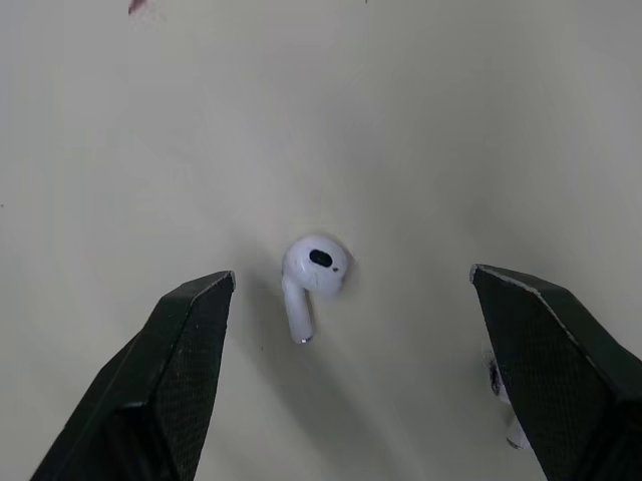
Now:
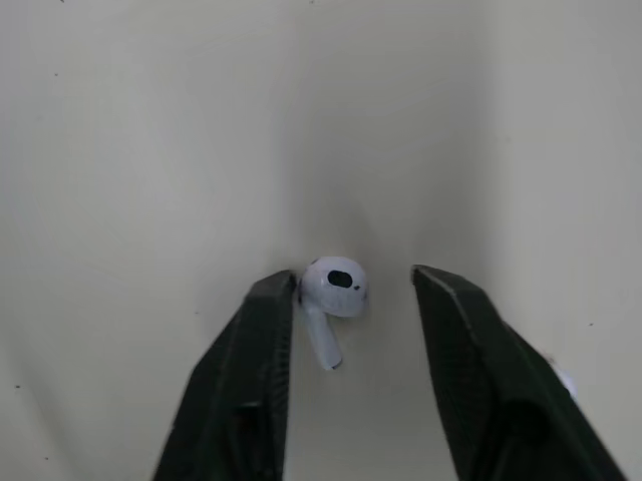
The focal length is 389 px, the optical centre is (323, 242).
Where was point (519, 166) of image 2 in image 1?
[427, 162]
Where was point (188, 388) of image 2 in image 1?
on the gripper
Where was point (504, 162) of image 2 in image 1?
[411, 164]
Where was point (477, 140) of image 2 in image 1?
[378, 156]
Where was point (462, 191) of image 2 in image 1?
[384, 204]
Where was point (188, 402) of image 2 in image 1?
on the gripper
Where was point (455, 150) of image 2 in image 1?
[362, 172]
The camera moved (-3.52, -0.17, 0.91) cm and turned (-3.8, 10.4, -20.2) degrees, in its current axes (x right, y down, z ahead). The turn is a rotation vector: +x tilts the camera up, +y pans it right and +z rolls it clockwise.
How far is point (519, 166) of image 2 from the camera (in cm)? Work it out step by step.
Match in image 1: (427, 162)
Lens distortion: small
Without the rotation = (427, 162) rotated by (3.8, -10.4, 20.2) degrees = (381, 167)
Disparity in x = 381 - 519 = -138 px
Pixels from centre = 381 - 323 = 58 px
Depth = (focal length * move right - pixels from centre * move ahead) / disparity = (389 * (-3.52) - 58 * 0.91) / (-138) = (-1369.28 - 52.78) / (-138) = -1422.06 / (-138) = 10.3 cm
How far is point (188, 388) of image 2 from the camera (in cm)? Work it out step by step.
Match in image 1: it moves with the camera, so can't triangulate
Estimated depth: about 6.4 cm
